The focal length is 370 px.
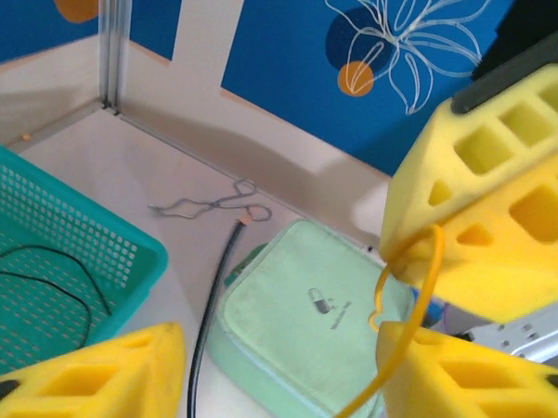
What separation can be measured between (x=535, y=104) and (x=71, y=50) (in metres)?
0.760

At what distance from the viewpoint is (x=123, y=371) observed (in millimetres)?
69

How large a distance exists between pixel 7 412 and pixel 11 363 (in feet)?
1.460

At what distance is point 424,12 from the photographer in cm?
53.4

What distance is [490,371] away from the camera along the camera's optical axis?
0.068 m

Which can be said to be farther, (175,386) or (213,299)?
(213,299)

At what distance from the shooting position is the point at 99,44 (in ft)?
2.311

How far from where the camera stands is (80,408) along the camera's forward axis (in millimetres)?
59

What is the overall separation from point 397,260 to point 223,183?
647 mm

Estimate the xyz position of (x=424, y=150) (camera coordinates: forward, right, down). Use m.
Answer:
(0.087, 0.035, -0.014)

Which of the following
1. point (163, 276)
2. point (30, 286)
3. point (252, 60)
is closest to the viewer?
point (30, 286)

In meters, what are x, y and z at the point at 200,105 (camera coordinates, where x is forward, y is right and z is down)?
(0.750, -0.163, -0.215)

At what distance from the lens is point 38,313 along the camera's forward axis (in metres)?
0.437

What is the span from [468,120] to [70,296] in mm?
468

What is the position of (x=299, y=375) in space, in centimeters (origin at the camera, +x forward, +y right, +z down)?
(41.1, 2.3, 18.8)

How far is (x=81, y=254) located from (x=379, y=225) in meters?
0.561

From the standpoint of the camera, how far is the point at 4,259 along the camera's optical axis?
0.466 m

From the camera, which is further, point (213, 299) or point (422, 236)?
point (213, 299)

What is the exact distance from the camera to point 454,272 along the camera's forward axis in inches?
3.13

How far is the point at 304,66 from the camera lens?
0.636 metres

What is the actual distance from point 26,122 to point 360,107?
23.37 inches

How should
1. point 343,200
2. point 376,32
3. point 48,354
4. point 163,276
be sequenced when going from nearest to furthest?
point 48,354 < point 163,276 < point 376,32 < point 343,200

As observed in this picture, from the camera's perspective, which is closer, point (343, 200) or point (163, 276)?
point (163, 276)
